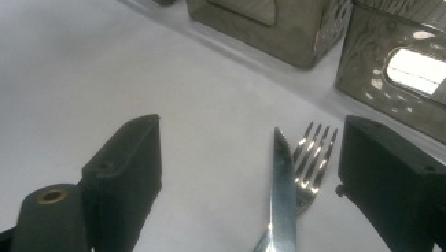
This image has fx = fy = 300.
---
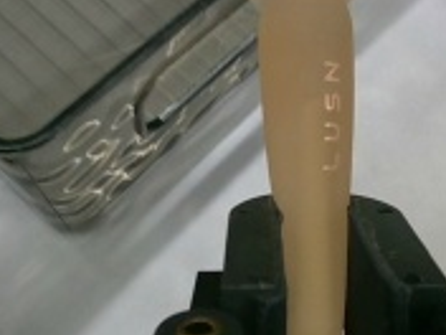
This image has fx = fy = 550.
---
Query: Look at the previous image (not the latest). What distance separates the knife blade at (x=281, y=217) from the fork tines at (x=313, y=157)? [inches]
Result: I get 2.0 inches.
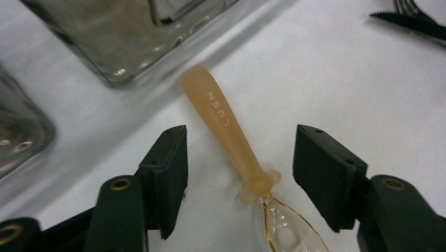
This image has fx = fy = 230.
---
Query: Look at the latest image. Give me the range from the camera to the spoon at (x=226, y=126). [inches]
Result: Maybe 4.9 inches.
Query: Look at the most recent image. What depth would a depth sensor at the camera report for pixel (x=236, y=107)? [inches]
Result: The camera is 5.4 inches from pixel (x=236, y=107).
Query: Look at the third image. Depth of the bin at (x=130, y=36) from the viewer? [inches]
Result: The camera is 3.7 inches from the bin at (x=130, y=36).
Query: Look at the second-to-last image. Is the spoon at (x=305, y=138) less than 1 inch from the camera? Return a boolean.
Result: False
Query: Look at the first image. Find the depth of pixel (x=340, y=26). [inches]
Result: That's 10.1 inches.
